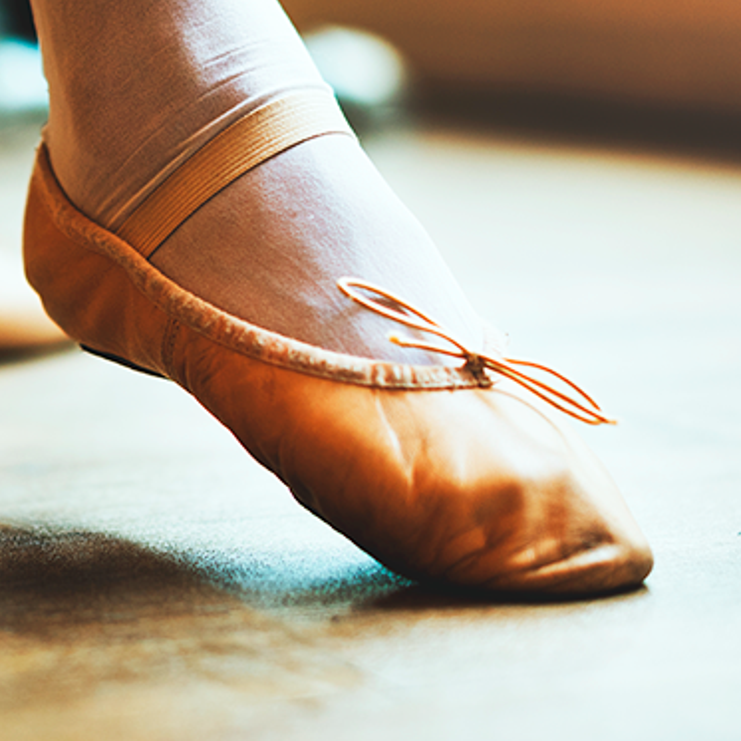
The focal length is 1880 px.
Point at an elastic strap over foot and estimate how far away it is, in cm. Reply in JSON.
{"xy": [231, 161], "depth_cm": 57.5}
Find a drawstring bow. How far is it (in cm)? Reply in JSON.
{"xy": [475, 360], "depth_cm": 54.1}
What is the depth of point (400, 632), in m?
0.502
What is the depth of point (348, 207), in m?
0.568
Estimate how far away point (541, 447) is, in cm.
52.7
